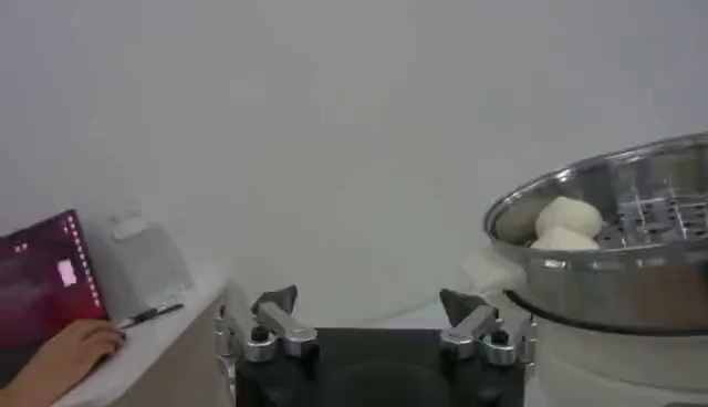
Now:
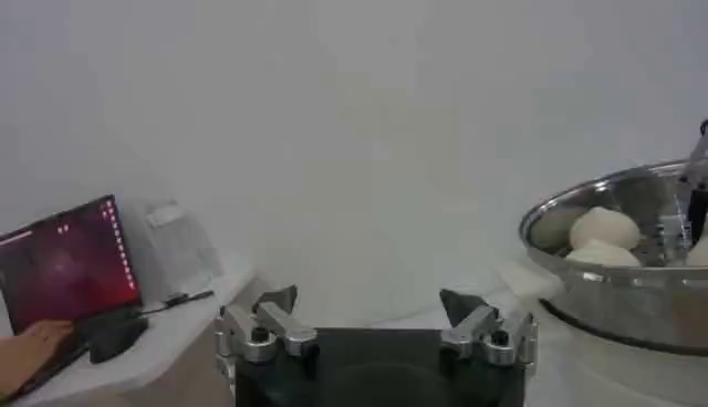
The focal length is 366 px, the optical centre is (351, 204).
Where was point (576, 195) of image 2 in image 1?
[540, 186]
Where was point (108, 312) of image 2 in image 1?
hidden
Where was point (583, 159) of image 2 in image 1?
[548, 152]
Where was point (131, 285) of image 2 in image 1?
[97, 303]
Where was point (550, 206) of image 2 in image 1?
[515, 198]
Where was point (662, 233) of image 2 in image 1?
[622, 219]
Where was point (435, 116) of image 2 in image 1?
[401, 115]
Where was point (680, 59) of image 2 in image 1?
[631, 52]
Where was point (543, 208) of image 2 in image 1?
[508, 201]
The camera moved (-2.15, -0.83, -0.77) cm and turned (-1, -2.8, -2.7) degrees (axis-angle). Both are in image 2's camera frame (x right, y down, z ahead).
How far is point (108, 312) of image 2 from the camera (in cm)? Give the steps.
In image 1: hidden, so can't triangulate
Depth by eye ≈ 80.4 cm
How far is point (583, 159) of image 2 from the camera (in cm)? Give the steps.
In image 1: (548, 152)
Lens distortion: small
Without the rotation = (548, 152) rotated by (1, 2.8, 2.7) degrees = (575, 154)
Parallax in x = 575 − 583 = -8 px, too small to triangulate
Depth by eye ≈ 66.7 cm
